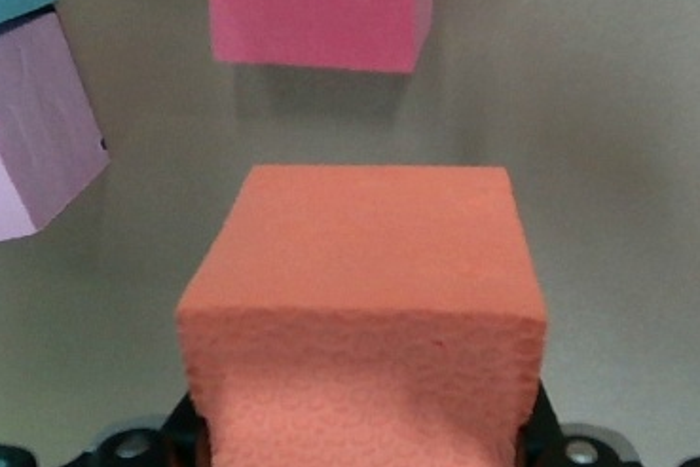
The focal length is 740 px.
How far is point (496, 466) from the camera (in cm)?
12.7
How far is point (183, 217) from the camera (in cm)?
30.3
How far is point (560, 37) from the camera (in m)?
0.26
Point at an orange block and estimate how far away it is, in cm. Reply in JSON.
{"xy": [363, 316], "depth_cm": 11.7}
